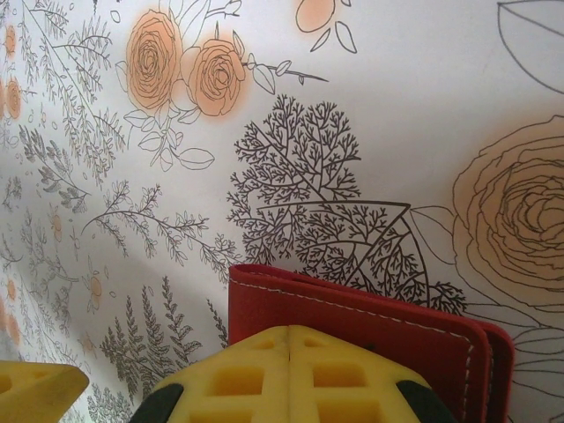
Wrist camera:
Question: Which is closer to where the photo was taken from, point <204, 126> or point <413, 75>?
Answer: point <413, 75>

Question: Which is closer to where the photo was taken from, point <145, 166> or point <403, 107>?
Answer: point <403, 107>

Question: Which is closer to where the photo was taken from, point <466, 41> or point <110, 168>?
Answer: point <466, 41>

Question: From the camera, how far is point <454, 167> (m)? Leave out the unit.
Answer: 0.078

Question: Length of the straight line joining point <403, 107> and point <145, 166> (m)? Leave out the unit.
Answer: 0.114

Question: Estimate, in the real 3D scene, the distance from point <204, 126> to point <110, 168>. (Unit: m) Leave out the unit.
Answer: 0.074

